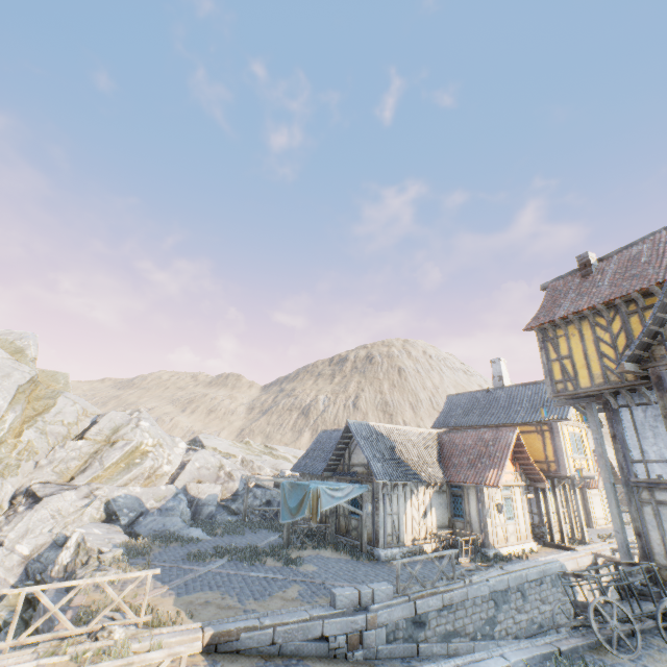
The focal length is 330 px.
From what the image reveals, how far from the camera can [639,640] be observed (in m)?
8.33

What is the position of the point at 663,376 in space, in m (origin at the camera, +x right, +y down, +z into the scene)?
(8.96, 1.18, 9.06)

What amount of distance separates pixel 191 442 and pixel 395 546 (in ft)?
99.5

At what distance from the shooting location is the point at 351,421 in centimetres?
1931

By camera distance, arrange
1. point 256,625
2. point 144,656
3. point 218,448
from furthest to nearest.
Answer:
point 218,448 > point 256,625 > point 144,656

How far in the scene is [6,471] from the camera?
1919 cm

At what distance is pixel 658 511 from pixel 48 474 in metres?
29.3

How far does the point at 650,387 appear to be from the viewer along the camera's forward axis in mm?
11109

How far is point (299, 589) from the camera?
11641 millimetres

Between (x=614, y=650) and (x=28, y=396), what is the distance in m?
32.7

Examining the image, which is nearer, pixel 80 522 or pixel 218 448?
pixel 80 522

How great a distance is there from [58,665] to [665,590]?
1471cm

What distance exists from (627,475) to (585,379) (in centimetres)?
334

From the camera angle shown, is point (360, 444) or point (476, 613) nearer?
point (476, 613)

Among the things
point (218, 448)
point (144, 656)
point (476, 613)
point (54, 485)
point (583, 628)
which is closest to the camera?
point (144, 656)

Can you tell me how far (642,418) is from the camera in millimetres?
11203

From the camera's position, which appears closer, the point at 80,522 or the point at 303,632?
the point at 303,632

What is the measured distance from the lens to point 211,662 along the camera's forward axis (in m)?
7.77

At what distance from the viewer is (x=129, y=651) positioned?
7.20m

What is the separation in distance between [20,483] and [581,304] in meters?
30.1

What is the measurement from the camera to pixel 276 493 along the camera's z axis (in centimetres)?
2650

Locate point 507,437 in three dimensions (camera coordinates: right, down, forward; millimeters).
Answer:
(9788, 5850, 18812)

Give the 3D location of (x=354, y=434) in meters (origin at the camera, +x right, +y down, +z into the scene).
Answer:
(1.19, 5.58, 18.50)
